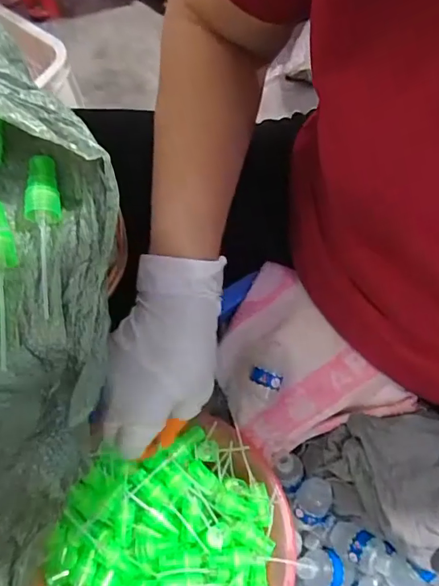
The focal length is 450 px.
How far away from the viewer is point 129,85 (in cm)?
102.6

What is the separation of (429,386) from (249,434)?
0.170 m

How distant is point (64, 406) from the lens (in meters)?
0.306

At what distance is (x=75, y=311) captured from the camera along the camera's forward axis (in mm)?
243

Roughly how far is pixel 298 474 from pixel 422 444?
0.118 meters

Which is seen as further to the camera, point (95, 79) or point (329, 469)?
point (95, 79)

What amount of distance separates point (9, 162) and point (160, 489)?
290 millimetres

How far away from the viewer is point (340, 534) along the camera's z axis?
16.78 inches

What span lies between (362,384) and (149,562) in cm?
24.0

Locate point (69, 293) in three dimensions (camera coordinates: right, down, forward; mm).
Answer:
(-81, 0, 246)

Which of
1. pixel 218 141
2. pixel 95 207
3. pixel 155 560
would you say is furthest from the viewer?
pixel 155 560

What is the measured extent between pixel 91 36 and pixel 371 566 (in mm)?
1254

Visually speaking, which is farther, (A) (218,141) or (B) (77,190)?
(A) (218,141)

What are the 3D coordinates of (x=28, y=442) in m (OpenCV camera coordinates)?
(-0.120, 0.094, 0.283)

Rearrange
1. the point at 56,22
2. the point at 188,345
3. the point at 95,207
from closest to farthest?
the point at 95,207
the point at 188,345
the point at 56,22

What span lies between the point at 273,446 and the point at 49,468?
21.2 cm

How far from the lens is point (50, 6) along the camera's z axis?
1109mm

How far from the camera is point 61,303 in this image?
0.802 ft

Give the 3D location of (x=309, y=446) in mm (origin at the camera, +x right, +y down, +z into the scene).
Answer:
(85, 145, 426)

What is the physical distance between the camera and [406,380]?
385 mm

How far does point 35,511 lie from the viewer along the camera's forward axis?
28.9 centimetres

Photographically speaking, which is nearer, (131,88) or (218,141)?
(218,141)

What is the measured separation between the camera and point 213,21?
1.037 feet
